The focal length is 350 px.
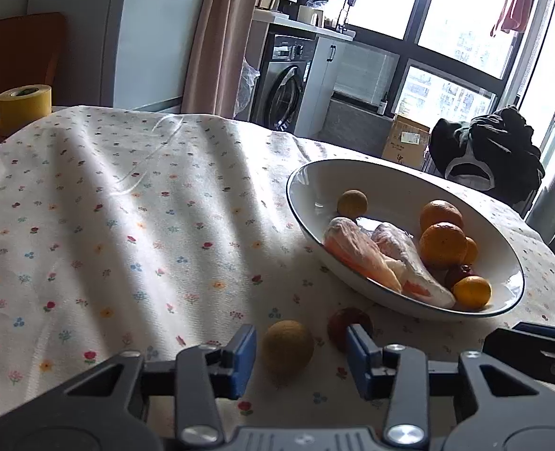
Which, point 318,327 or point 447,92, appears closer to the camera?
point 318,327

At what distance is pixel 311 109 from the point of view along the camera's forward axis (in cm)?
237.9

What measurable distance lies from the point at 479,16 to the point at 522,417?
2.886 meters

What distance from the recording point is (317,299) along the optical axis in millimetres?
220

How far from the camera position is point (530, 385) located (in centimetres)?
6.3

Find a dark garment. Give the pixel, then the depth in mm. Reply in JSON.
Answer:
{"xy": [487, 151], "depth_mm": 1030}

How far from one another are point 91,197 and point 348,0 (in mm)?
2751

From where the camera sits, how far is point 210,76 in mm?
1130

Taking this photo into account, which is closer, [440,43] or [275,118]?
[275,118]

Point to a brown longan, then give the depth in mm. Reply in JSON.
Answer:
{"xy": [287, 347], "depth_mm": 167}

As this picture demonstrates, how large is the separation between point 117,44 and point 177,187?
0.718 meters

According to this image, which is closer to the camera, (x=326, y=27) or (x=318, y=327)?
(x=318, y=327)

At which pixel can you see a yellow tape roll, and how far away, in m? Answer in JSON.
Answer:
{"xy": [23, 105], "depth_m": 0.336}

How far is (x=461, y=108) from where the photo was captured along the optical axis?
2409 millimetres

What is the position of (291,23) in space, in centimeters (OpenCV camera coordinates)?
(5.4, -98.9, 151.9)

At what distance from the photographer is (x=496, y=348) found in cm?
13.3

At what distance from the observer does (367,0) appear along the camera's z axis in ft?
7.681

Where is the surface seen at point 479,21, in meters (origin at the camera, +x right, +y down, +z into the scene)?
(1.464, -1.567, 1.983)

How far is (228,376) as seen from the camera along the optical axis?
0.095 meters

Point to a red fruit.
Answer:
(347, 320)

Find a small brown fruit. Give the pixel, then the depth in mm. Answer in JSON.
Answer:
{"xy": [352, 203], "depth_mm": 298}

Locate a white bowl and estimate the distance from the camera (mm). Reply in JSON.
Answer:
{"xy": [301, 183], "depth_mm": 280}

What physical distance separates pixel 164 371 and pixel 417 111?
290.5 cm
